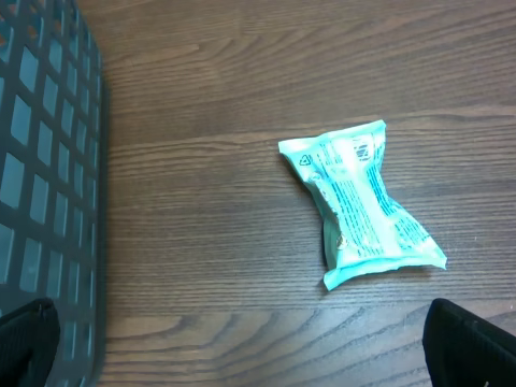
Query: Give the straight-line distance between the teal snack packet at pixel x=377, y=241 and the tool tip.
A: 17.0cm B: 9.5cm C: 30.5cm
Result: A: 17.0cm
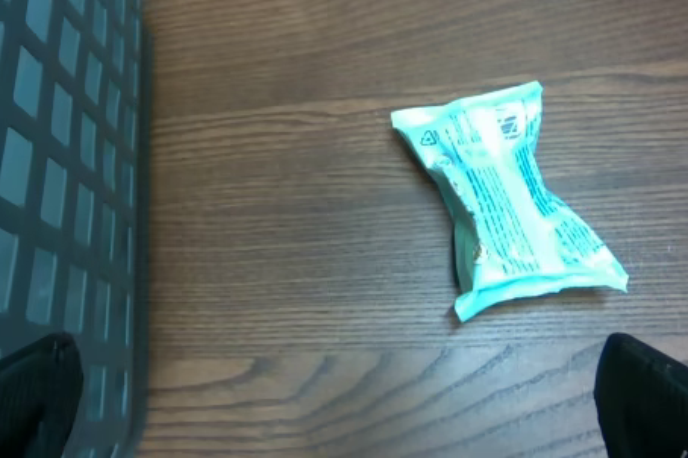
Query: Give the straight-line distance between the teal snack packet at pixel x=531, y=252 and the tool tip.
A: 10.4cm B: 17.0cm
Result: B: 17.0cm
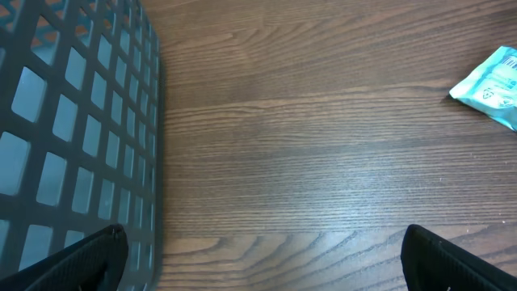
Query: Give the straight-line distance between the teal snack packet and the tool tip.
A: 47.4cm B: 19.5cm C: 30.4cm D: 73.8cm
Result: C: 30.4cm
